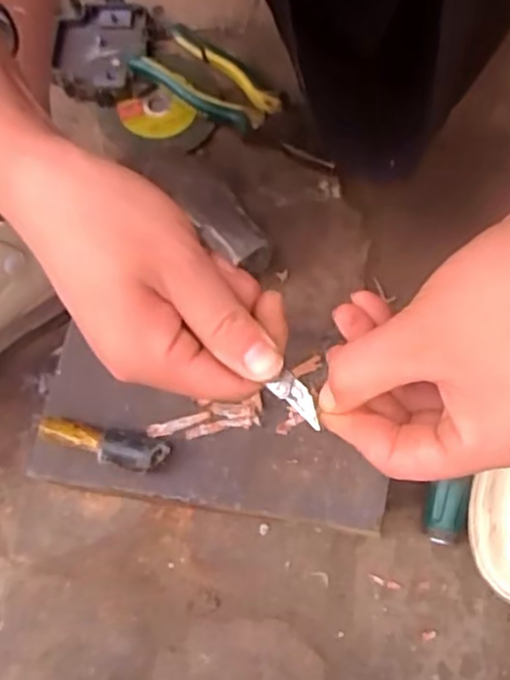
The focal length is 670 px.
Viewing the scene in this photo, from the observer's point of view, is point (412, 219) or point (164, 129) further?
point (164, 129)

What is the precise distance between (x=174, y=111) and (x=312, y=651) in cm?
44.5

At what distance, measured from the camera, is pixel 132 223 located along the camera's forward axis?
0.859 feet

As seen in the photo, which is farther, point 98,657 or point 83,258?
point 98,657

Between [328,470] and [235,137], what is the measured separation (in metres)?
0.316

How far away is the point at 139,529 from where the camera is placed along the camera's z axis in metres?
0.475

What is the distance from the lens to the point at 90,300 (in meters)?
0.267

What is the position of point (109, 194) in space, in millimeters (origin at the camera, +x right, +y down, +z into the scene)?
(-51, -52, 263)

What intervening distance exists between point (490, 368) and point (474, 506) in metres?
0.210

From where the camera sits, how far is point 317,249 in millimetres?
536

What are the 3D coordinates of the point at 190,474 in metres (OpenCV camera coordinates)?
(-0.038, 0.084, 0.421)

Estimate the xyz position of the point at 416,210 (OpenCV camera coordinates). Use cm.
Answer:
(13.1, -10.3, 53.9)

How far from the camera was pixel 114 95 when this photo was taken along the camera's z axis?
0.607 meters

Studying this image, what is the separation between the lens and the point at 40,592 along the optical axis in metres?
0.470

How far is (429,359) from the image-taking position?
0.226 meters

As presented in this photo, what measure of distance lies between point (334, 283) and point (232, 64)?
215mm

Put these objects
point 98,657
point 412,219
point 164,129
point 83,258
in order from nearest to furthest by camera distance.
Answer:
point 83,258 < point 98,657 < point 412,219 < point 164,129

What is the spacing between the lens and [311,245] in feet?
1.763

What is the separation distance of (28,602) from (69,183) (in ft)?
1.058

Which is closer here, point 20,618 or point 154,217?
point 154,217

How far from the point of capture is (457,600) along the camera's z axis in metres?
0.422

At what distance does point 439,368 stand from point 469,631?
0.274 meters

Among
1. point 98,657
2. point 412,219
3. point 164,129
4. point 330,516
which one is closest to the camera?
point 330,516
